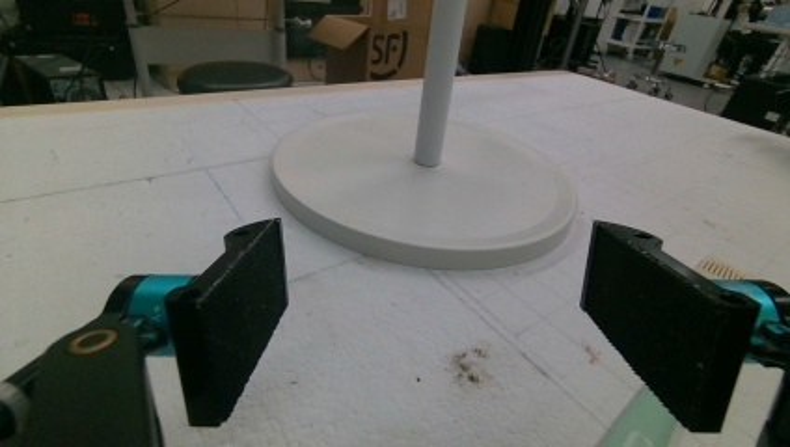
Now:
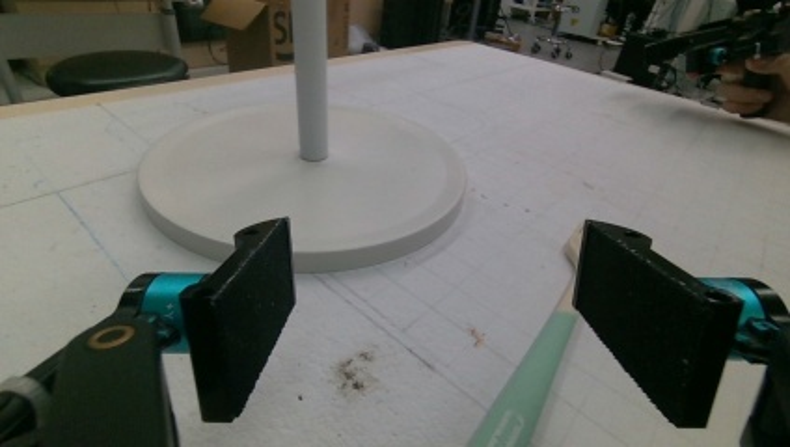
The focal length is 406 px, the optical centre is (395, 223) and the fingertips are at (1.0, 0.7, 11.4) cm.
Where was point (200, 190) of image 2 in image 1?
[325, 180]
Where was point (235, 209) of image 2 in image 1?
[356, 200]
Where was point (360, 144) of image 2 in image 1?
[470, 156]
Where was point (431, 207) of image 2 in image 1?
[542, 223]
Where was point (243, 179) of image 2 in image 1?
[361, 175]
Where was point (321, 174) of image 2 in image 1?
[433, 179]
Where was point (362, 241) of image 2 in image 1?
[475, 244]
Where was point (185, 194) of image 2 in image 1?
[312, 182]
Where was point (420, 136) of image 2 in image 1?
[528, 155]
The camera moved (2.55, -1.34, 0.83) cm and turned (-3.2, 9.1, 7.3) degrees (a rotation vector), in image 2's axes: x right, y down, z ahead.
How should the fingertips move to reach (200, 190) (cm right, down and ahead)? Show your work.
In image 1: (325, 180)
Lens distortion: small
Corrected for the turn = (325, 180) rotated by (3.2, -9.1, -7.3) degrees = (249, 169)
Disparity in x = 249 - 200 = 49 px
Pixels from centre = 249 - 395 = -146 px
Depth = (focal length × move right - pixels from centre × move ahead) / disparity = (406 × 2.55 - (-146) × 0.83) / 49 = (1035.3 - (-121.18)) / 49 = 1156.48 / 49 = 23.6 cm
Right of the camera = (x - centre x) × depth / focal length = (200 - 395) × 23.6 / 406 = -11.3 cm
Down from the camera = (y - centre y) × depth / focal length = (190 - 223) × 23.6 / 406 = -1.9 cm
Offset = (right, down, depth) - fingertips = (-11.3, -1.9, 23.6) - (1.0, 0.7, 11.4) = (-12.3, -2.6, 12.2) cm
Between the fingers? no
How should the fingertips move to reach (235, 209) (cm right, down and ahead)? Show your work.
In image 1: (356, 200)
Lens distortion: small
Corrected for the turn = (356, 200) rotated by (3.2, -9.1, -7.3) degrees = (285, 186)
Disparity in x = 285 - 235 = 50 px
Pixels from centre = 285 - 395 = -110 px
Depth = (focal length × move right - pixels from centre × move ahead) / disparity = (406 × 2.55 - (-110) × 0.83) / 50 = (1035.3 - (-91.3)) / 50 = 1126.6 / 50 = 22.5 cm
Right of the camera = (x - centre x) × depth / focal length = (235 - 395) × 22.5 / 406 = -8.9 cm
Down from the camera = (y - centre y) × depth / focal length = (209 - 223) × 22.5 / 406 = -0.8 cm
Offset = (right, down, depth) - fingertips = (-8.9, -0.8, 22.5) - (1.0, 0.7, 11.4) = (-9.9, -1.5, 11.1) cm
Between the fingers? no
